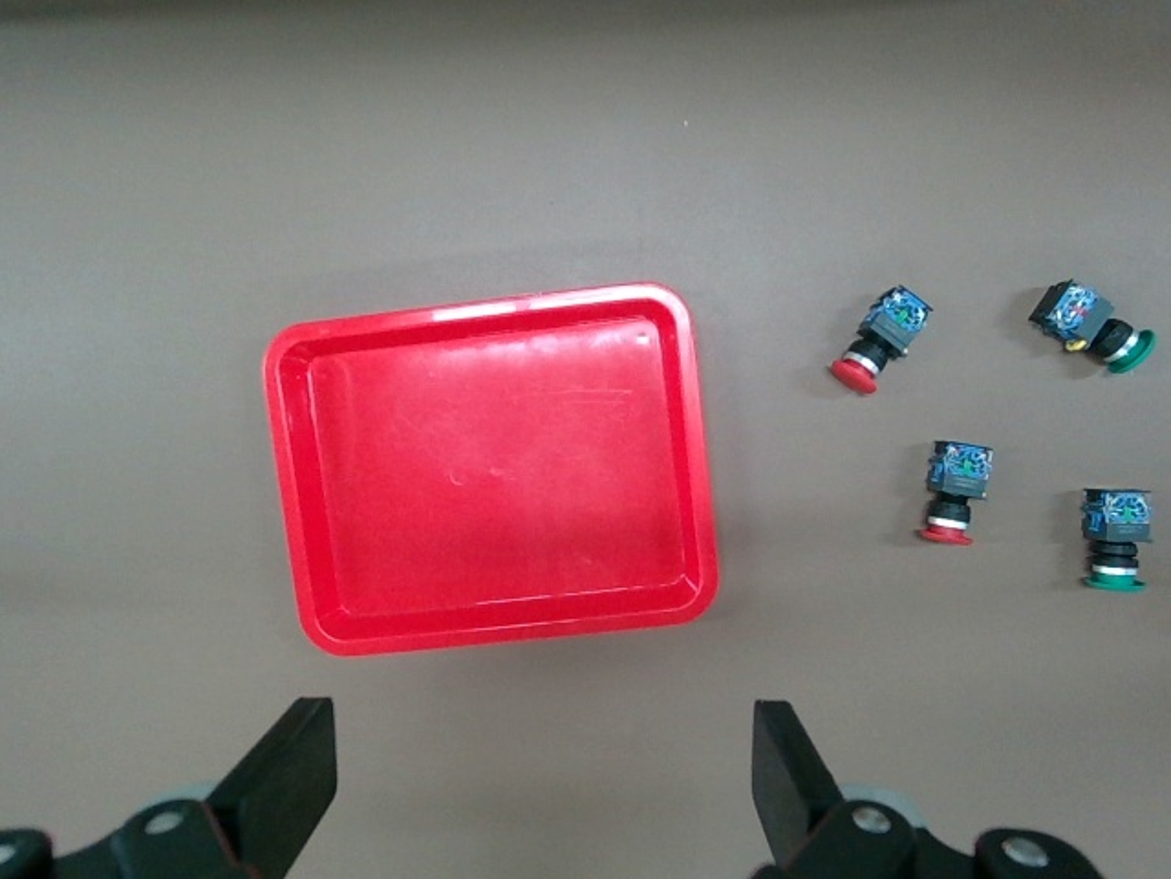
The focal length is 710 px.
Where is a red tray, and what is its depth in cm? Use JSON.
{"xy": [494, 462], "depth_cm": 57.2}
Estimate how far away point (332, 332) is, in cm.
54.2
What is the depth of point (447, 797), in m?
0.598
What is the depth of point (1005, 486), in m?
0.564
